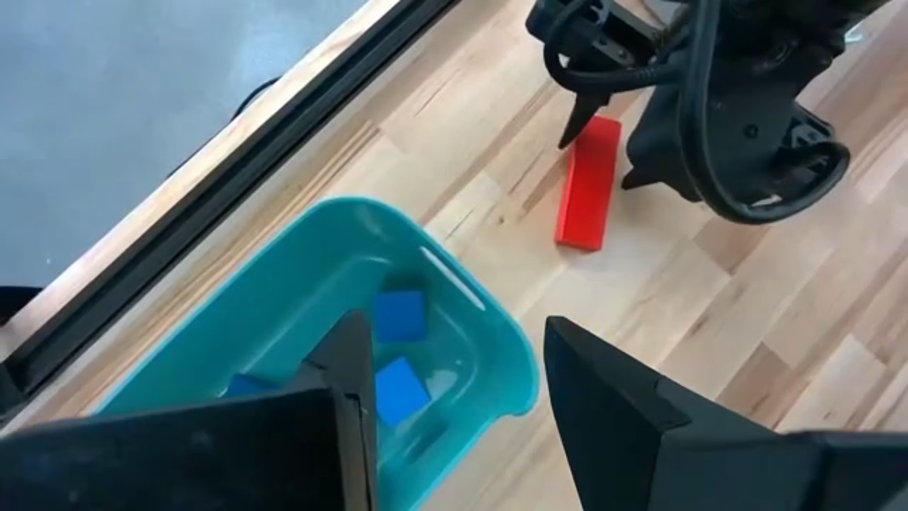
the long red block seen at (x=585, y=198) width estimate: 3.2 centimetres
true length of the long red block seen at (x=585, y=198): 9.1 centimetres
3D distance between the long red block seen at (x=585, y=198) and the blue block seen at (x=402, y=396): 17.2 centimetres
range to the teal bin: 29.0 centimetres
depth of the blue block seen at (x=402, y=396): 26.1 centimetres
